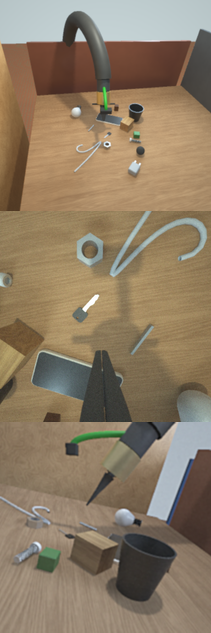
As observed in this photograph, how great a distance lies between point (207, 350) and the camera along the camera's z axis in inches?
7.63

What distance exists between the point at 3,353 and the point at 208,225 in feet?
0.993

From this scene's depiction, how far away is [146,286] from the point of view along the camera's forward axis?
16.7cm

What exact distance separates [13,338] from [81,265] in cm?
13.3

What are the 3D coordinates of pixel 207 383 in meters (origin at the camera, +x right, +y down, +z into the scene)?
(0.171, 0.113, 0.207)

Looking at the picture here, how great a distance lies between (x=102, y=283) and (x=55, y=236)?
0.295 feet

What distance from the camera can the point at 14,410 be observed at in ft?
0.663

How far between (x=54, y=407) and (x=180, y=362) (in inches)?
9.45

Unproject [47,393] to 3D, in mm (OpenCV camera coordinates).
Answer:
(-108, 141, 197)

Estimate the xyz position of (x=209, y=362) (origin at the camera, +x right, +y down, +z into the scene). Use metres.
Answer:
(0.166, 0.074, 0.198)

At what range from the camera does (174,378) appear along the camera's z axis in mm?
202

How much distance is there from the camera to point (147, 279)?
0.541 ft

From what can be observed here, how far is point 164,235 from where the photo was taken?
0.154 m

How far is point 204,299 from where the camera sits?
0.176m

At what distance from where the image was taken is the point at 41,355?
0.564 ft

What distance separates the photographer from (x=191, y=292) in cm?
17.2

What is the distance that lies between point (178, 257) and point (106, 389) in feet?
0.599
